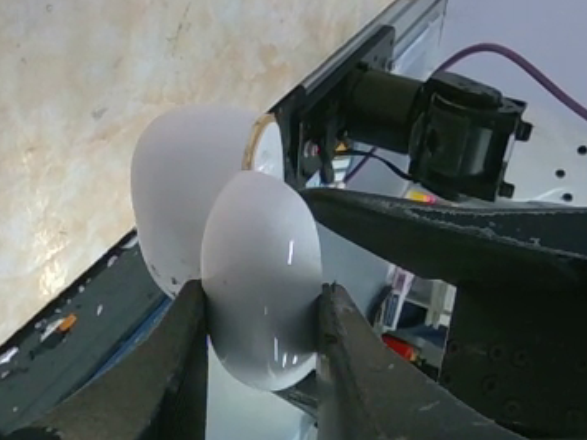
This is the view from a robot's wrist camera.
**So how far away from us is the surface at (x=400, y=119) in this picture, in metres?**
0.570

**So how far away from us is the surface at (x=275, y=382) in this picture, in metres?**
0.139

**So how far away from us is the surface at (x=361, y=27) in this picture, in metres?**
0.607

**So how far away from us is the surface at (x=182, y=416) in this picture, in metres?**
0.090

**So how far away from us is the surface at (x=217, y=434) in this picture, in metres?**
0.584

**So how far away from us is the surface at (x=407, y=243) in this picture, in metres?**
0.190

